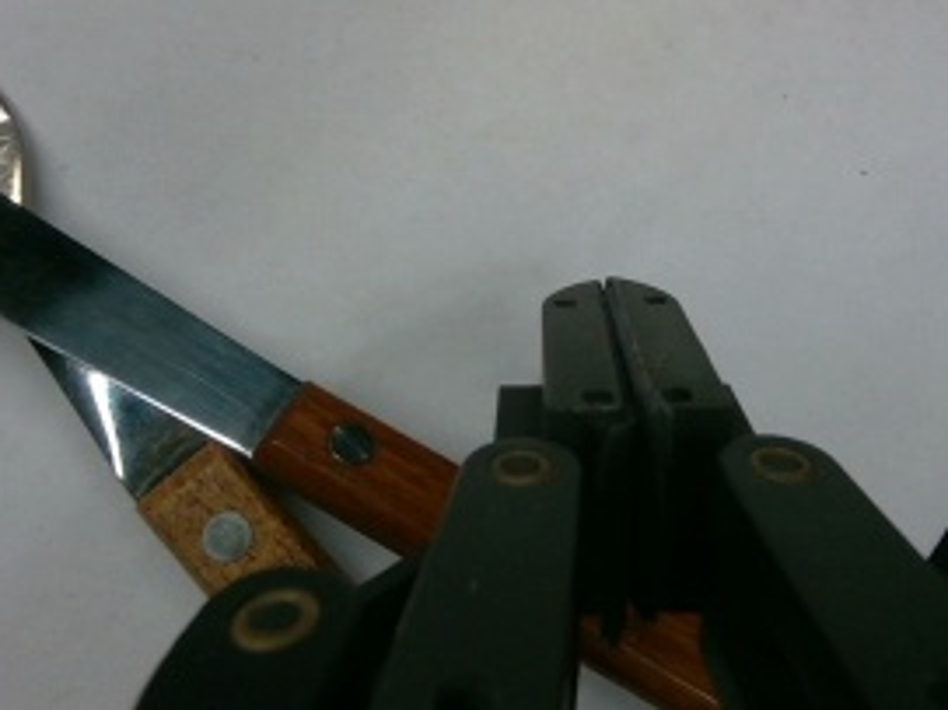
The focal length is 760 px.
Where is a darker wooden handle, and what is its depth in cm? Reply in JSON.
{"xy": [334, 452], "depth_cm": 8.6}
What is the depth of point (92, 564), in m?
0.100
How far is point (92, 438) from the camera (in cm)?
9.8
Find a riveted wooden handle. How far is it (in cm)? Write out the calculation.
Pixel: (229, 533)
Opposite edges: (194, 578), (270, 502)
Apparent size = sqrt((270 - 194)**2 + (578 - 502)**2) = 107 px
Physical size ~ 1.2 cm
Distance from the camera = focal length * physical size / apparent size = 760 * 1.2 / 107 = 8.5 cm
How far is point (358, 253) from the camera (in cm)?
11.5
